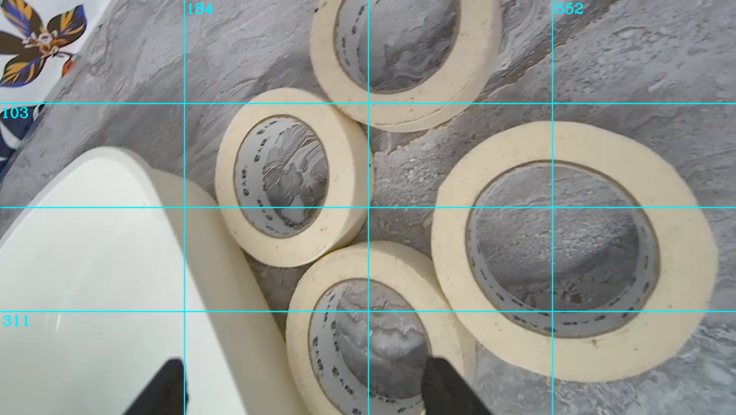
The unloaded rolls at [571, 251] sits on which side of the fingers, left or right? right
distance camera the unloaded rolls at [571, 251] 22.7 centimeters
